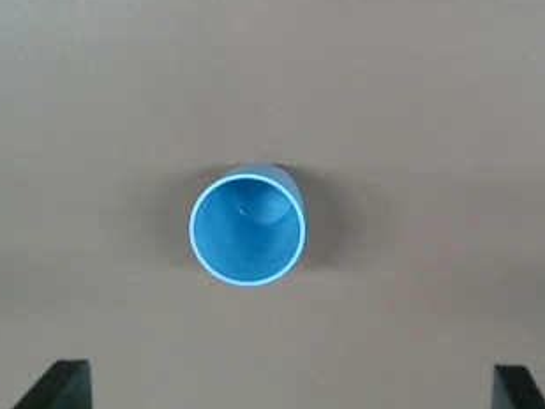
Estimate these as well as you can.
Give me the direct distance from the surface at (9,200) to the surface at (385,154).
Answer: 313 mm.
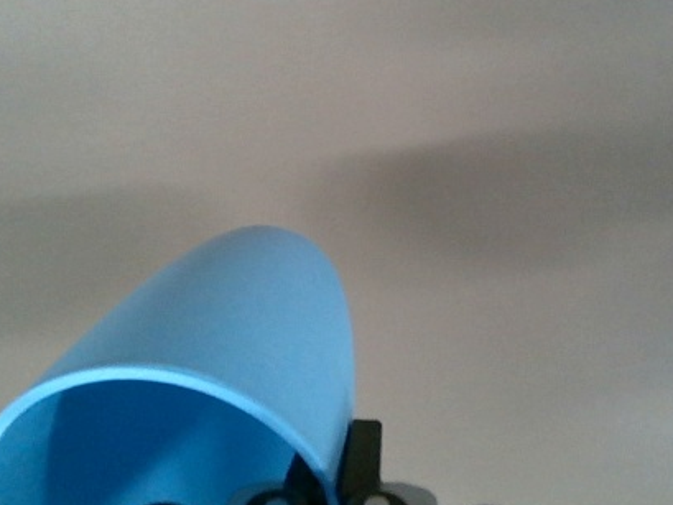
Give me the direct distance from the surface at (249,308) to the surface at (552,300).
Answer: 268 mm.
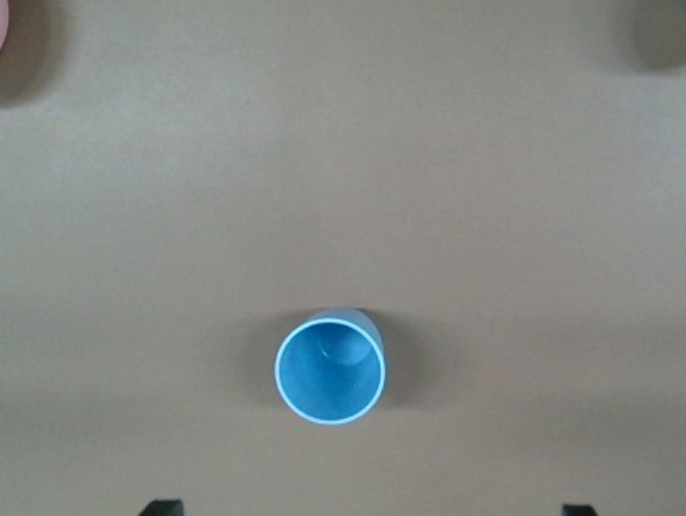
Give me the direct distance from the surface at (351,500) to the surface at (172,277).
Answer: 255 mm.
